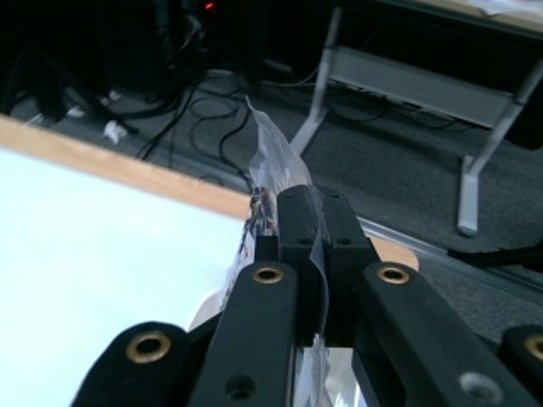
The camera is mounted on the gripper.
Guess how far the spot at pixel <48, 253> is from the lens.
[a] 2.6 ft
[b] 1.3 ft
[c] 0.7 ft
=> b
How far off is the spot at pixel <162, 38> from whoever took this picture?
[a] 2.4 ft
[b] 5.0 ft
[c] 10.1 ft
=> b
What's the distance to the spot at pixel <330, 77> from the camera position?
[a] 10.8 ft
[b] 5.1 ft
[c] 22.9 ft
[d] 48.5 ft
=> b
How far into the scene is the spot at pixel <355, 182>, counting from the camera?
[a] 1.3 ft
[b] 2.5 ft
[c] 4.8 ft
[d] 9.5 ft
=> c
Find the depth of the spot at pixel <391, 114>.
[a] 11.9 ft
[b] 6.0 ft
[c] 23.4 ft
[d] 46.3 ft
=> b
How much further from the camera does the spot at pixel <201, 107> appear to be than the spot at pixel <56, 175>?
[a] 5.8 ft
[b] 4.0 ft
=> b
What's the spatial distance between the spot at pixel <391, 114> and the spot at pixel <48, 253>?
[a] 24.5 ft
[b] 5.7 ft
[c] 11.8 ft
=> b
